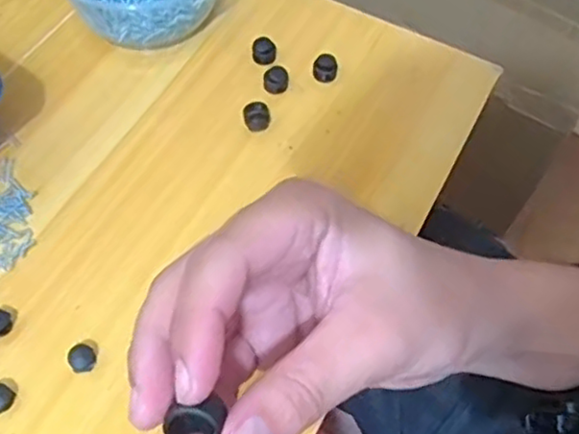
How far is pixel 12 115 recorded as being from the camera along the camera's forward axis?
447mm

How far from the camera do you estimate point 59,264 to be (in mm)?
389

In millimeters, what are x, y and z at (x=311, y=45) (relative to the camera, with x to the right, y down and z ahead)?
(16, -123, 486)

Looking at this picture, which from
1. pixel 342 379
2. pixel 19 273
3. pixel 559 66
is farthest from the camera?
pixel 559 66

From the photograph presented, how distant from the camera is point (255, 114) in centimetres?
43.9

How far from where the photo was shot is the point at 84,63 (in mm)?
473

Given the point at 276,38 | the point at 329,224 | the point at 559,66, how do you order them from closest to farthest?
1. the point at 329,224
2. the point at 276,38
3. the point at 559,66

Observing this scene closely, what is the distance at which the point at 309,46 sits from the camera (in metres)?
0.486

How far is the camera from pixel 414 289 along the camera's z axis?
0.709 ft

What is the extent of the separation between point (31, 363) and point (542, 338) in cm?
25.5

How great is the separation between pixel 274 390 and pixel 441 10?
2.240 ft

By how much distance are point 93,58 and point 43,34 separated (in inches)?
1.76

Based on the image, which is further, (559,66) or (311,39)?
(559,66)

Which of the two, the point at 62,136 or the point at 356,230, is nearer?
the point at 356,230

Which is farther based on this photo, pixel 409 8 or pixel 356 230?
pixel 409 8

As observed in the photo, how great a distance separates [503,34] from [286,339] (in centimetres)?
62.2

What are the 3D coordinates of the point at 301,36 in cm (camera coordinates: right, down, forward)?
(0.9, -13.1, 49.1)

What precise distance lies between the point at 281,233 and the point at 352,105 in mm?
271

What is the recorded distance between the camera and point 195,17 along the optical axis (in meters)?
0.467

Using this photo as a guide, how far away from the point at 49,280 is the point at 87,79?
15.6cm

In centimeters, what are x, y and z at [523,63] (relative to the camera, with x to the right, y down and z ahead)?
(26.7, -17.5, 77.3)

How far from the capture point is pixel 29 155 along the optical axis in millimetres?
431

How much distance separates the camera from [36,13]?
49.8 cm
